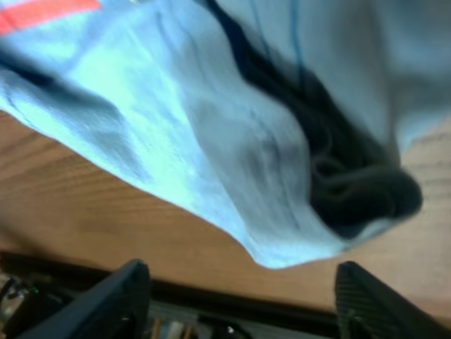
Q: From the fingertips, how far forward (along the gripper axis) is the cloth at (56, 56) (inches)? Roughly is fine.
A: 2 inches
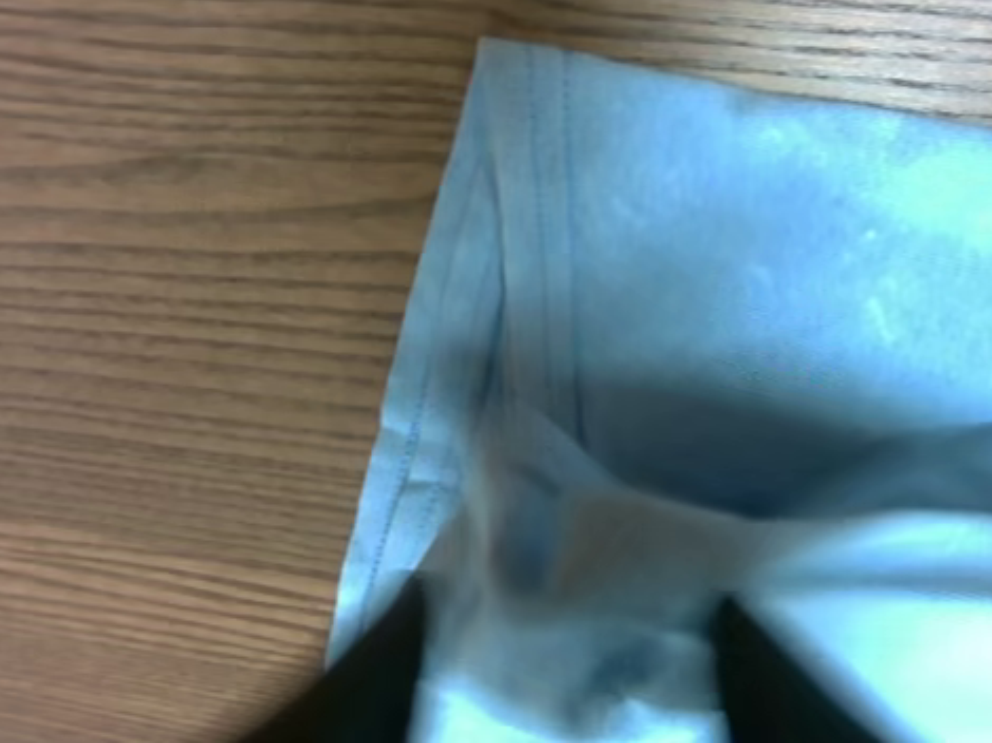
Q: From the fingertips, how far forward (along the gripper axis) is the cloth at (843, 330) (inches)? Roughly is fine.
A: 3 inches
